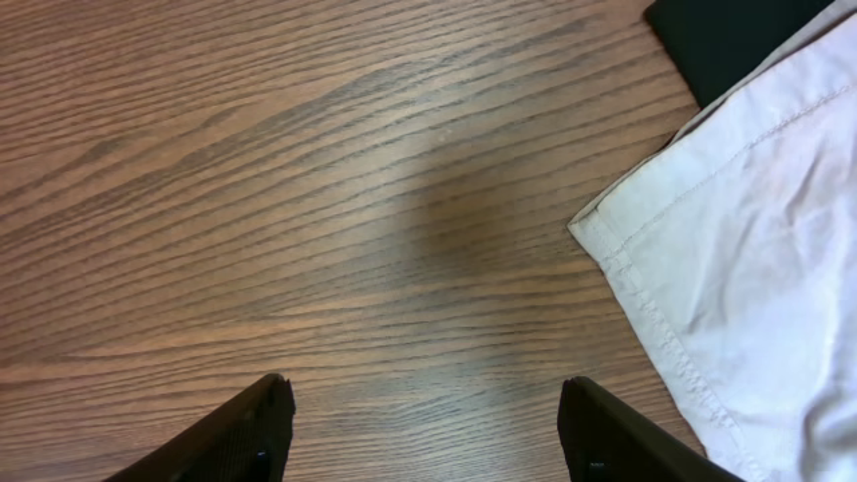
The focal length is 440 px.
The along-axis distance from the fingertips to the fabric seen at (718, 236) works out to 13.9 centimeters.
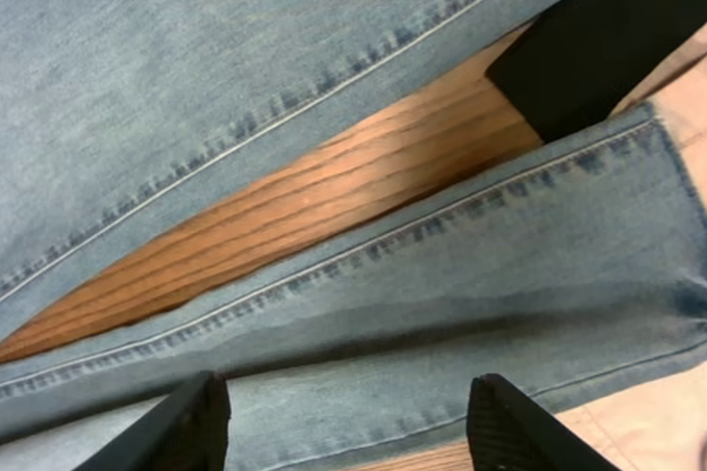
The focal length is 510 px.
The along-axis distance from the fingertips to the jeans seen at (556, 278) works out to 16.1 centimeters.
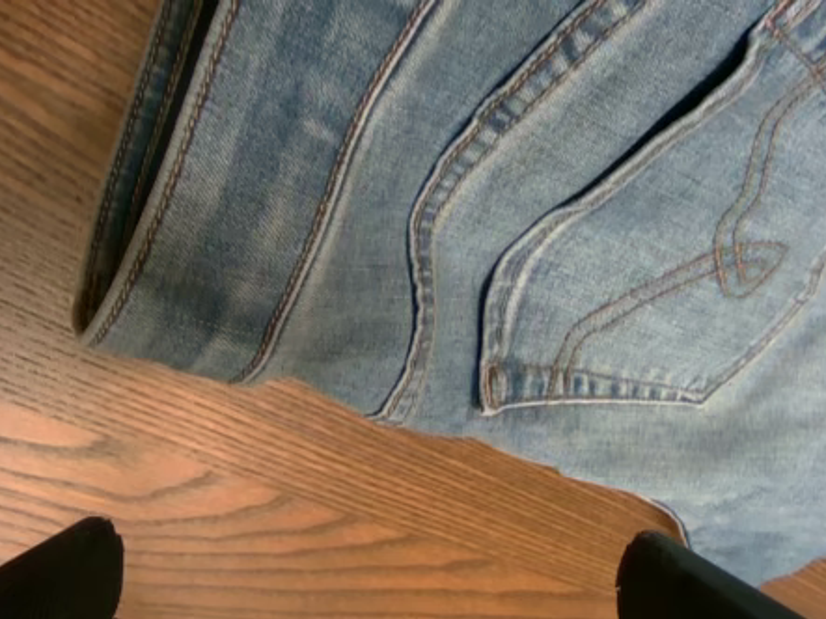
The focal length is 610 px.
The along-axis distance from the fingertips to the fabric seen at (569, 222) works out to 13.7 centimeters.
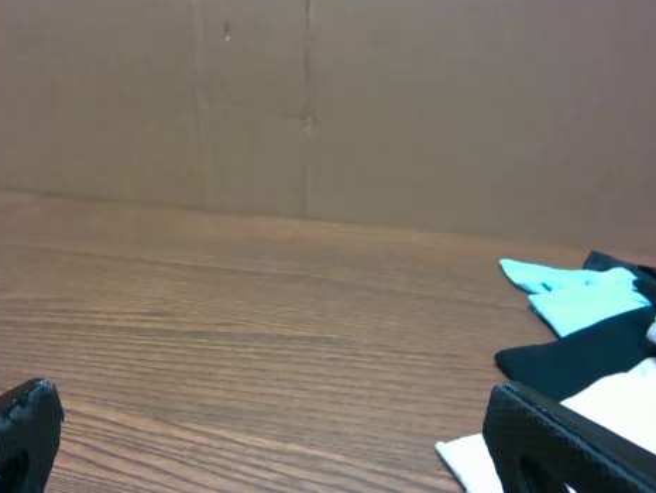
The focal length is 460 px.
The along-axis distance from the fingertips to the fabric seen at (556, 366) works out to 21.2 centimeters.
